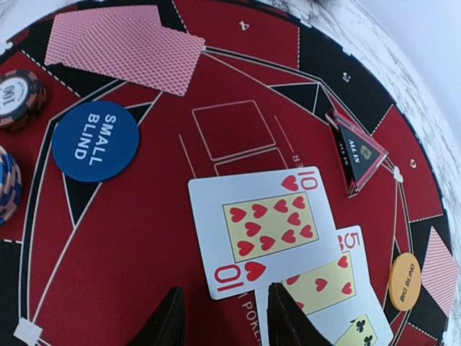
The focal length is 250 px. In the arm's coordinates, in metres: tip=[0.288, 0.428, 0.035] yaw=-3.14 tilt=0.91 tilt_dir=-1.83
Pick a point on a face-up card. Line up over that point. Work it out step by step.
Face-up card: at (264, 225)
Where the gripper would land: (213, 293)
Offset right in the picture ≈ 0.029 m
Offset up in the picture ≈ 0.036 m
Picture right, in the arm's axes = (cos(yaw), sin(yaw)) = (cos(-3.14), sin(-3.14)) = (-1.000, -0.002)
Picture up, in the arm's axes = (-sin(yaw), cos(yaw)) = (0.002, -1.000)
Move = offset right × picture right + offset up × picture up = 0.029 × (-1.000, -0.002) + 0.036 × (0.002, -1.000) = (-0.029, -0.036) m
New position = tip + move = (0.288, 0.428) + (-0.029, -0.036) = (0.259, 0.392) m
Length of the move = √((-0.029)² + (-0.036)²) = 0.046 m
Lined up before moving (within 0.02 m)? 0.046 ≥ 0.02, so no
